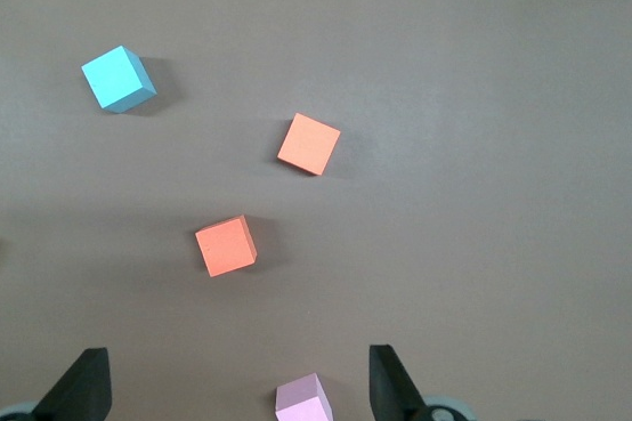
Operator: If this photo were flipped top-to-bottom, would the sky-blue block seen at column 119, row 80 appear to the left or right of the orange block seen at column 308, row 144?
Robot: left
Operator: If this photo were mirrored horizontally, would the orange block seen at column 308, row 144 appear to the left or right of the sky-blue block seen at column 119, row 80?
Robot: left
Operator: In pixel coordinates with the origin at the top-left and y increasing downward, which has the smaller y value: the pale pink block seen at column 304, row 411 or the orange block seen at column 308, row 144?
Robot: the orange block
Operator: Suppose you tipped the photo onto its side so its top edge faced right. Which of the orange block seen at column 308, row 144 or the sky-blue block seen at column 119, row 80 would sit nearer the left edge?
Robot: the orange block
